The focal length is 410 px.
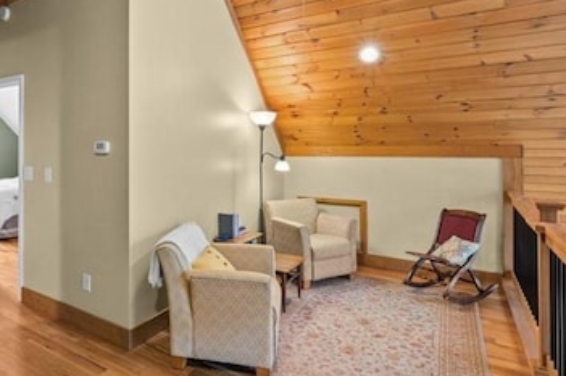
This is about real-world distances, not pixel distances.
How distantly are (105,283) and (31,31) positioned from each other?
2215 mm

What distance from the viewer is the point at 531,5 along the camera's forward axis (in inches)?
135

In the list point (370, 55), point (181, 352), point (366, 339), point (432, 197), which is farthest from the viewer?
point (432, 197)

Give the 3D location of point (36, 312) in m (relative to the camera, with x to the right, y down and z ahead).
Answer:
(-2.08, 1.05, 3.17)

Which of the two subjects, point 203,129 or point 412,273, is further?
point 412,273

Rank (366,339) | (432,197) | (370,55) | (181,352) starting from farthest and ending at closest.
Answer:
(432,197) > (370,55) > (366,339) > (181,352)

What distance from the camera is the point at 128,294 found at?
2737mm

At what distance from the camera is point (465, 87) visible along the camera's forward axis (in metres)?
4.15

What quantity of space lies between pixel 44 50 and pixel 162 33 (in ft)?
3.46

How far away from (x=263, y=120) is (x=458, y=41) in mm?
1812

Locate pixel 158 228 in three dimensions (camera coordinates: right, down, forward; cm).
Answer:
(-96, 30, 300)

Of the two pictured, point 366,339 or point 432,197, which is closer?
point 366,339

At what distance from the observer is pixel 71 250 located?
117 inches

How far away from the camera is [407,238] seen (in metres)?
5.13

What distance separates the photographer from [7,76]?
3.24m

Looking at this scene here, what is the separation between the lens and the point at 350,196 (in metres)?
5.29

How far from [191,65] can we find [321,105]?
1.87 meters

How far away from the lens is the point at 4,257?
14.8ft

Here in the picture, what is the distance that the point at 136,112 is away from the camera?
8.84 ft

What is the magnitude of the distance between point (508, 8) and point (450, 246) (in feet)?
7.03

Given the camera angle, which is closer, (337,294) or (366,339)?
(366,339)

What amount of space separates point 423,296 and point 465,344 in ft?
3.19

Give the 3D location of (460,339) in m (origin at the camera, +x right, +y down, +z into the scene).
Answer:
(1.21, 1.08, 3.44)
